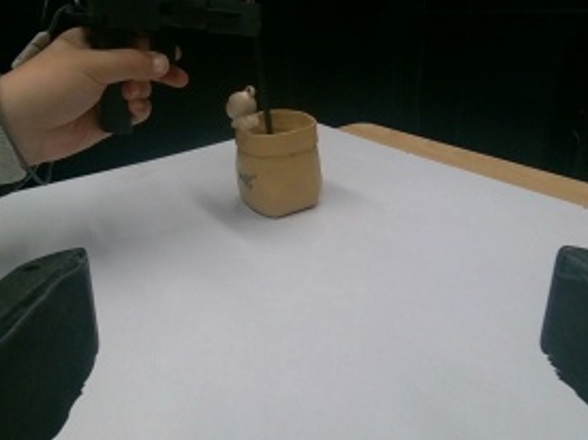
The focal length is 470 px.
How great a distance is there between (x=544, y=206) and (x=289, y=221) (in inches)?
8.66

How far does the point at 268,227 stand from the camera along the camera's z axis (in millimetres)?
402

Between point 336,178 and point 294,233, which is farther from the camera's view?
point 336,178

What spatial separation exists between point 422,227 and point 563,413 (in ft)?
0.627

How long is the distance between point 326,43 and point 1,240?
3.676 ft

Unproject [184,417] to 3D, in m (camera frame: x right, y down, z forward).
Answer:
(-0.054, 0.097, 0.223)

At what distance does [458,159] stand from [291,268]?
324mm

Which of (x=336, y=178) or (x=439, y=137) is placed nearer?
(x=336, y=178)

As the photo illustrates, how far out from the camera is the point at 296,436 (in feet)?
0.693

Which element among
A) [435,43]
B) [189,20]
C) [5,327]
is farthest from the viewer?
[435,43]

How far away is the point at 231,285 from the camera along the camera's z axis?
325 millimetres

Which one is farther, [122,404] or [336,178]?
[336,178]

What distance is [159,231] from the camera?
40.4 centimetres

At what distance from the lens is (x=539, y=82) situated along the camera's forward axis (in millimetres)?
1393

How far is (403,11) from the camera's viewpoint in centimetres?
142.0

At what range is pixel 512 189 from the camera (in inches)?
17.42

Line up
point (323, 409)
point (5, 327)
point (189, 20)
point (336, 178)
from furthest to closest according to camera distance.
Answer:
1. point (336, 178)
2. point (189, 20)
3. point (323, 409)
4. point (5, 327)

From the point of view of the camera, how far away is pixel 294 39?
1.275 m

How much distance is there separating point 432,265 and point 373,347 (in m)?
0.098

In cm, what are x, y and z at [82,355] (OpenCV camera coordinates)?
(-3.9, 2.5, 8.2)

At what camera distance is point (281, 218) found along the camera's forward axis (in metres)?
0.415

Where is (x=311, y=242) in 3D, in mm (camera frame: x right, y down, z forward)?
(13, 18, 373)
